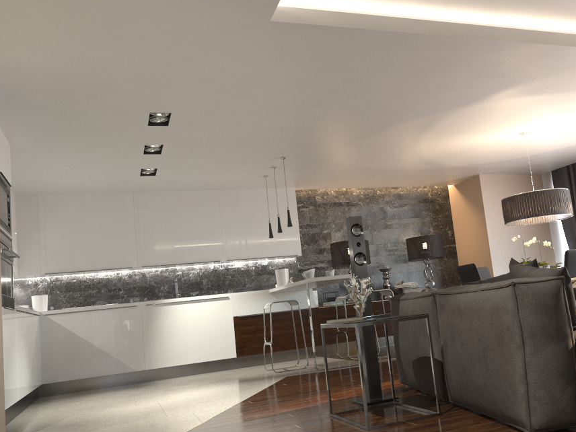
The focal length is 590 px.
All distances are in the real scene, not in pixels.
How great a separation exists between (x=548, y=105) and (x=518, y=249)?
3.77m

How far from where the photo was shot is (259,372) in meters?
7.05

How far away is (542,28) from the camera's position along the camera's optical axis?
459 centimetres

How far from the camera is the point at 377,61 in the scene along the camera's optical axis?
180 inches

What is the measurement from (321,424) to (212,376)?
409 cm

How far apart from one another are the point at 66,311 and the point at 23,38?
4.40 m

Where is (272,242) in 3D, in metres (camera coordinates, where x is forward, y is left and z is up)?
(8.72, 0.22, -0.39)

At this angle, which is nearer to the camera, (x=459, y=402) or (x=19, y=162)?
(x=459, y=402)

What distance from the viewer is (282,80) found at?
190 inches

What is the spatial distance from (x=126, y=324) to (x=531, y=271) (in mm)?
5820

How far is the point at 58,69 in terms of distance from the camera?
4.36 metres

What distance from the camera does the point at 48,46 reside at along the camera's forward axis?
4.01m

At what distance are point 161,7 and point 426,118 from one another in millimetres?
3317

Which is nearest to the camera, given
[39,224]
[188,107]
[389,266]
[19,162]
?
[188,107]

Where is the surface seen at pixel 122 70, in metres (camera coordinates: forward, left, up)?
(4.44, 1.18, 1.04)

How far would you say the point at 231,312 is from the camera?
803cm

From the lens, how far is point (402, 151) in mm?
7337

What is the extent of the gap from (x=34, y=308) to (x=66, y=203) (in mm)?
1376

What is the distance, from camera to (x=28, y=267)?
308 inches

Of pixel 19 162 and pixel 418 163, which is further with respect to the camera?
pixel 418 163

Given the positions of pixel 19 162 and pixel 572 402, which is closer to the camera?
pixel 572 402

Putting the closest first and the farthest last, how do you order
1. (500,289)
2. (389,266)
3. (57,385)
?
1. (500,289)
2. (57,385)
3. (389,266)

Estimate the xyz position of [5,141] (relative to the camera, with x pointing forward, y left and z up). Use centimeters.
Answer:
(567, 251, 66)
